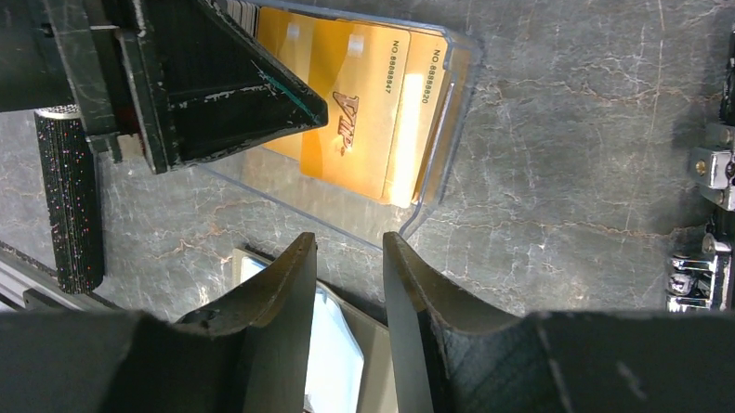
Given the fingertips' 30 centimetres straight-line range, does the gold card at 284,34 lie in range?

yes

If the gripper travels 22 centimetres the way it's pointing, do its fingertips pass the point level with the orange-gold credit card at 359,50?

yes

